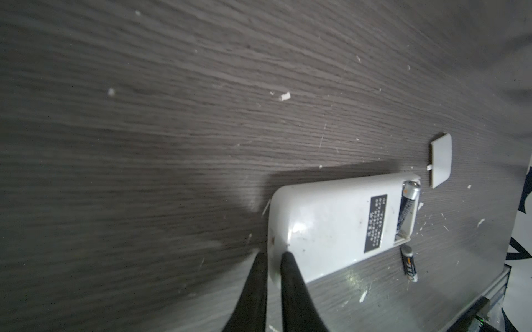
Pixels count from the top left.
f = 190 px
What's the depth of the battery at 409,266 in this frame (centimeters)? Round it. 19 centimetres
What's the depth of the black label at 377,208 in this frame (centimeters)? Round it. 12 centimetres
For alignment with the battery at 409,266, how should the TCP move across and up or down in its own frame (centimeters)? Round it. right 14 centimetres, down 9 centimetres
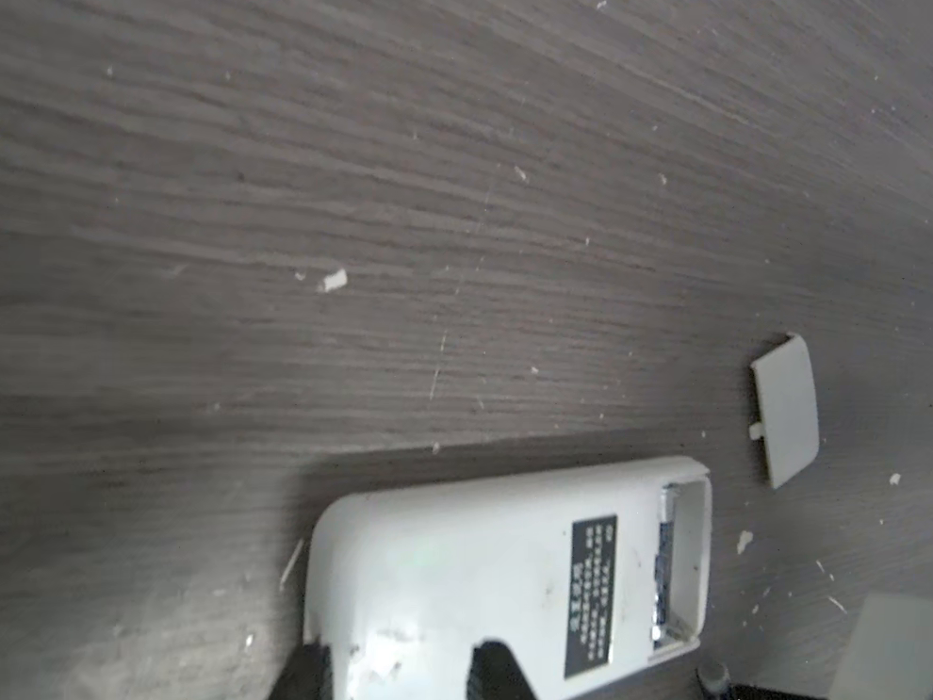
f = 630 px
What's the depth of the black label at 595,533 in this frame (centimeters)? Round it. 16 centimetres
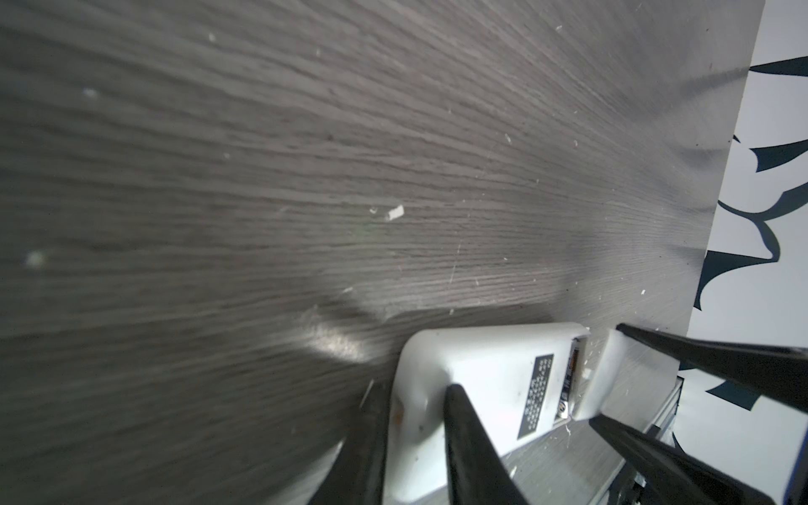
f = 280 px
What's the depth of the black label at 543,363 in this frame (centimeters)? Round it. 13 centimetres
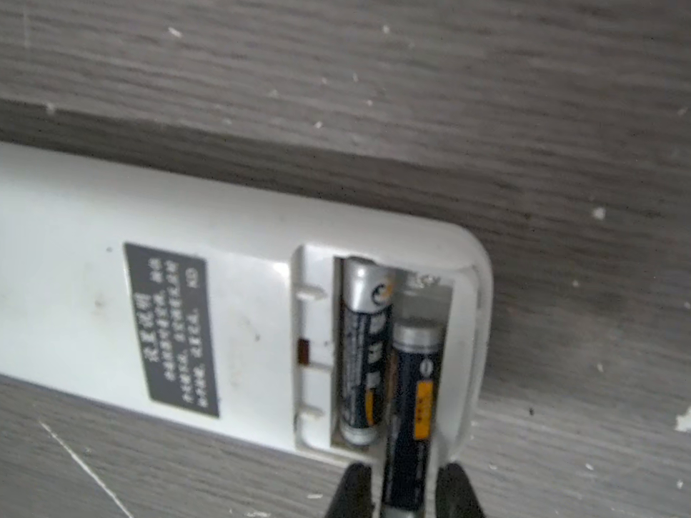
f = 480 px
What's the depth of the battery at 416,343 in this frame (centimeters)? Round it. 9 centimetres
